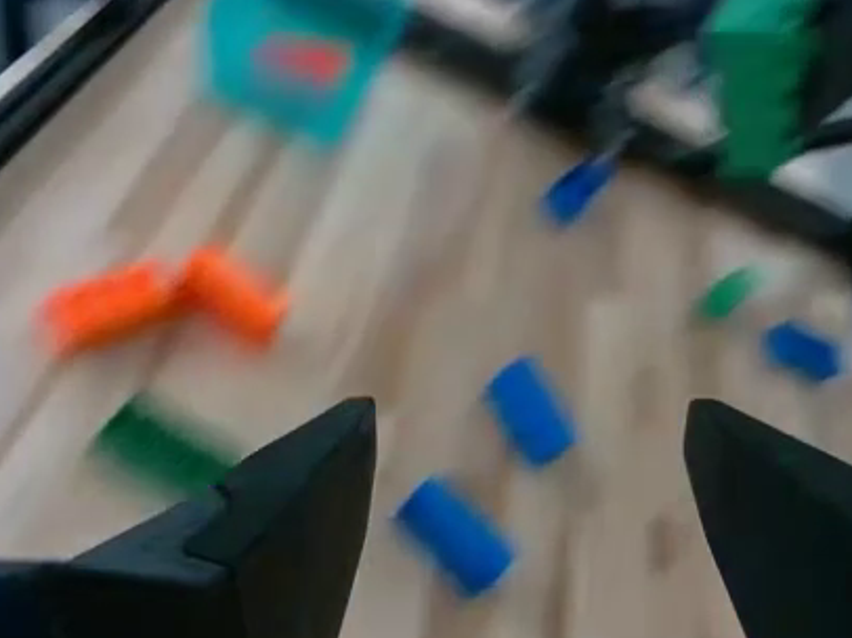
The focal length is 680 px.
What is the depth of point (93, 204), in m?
0.426
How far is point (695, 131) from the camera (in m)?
0.723
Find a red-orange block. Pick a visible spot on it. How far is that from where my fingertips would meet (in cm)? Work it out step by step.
Where the fingertips would meet: pixel (544, 433), depth ≈ 11.0 cm
Red-orange block: pixel (101, 309), depth ≈ 36.9 cm
Ahead = object depth - fingertip depth = 36.9 - 11.0 = 25.9 cm
Right of the fingertips ≈ -21.7 cm
Down from the fingertips ≈ -2.2 cm
Straight-line distance = sqrt(ahead^2 + right^2 + down^2) = sqrt(25.9^2 + (-21.7)^2 + (-2.2)^2) = 33.9 cm
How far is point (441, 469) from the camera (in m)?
0.419
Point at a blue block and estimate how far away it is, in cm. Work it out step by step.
Position in the image: (456, 532)
Edges: (415, 489), (496, 578)
Apparent size = sqrt((496 - 415)^2 + (578 - 489)^2) = 120 px
Real size ≈ 6.3 cm
Depth = focal length * real size / apparent size = 680 * 6.3 / 120 = 35.7 cm
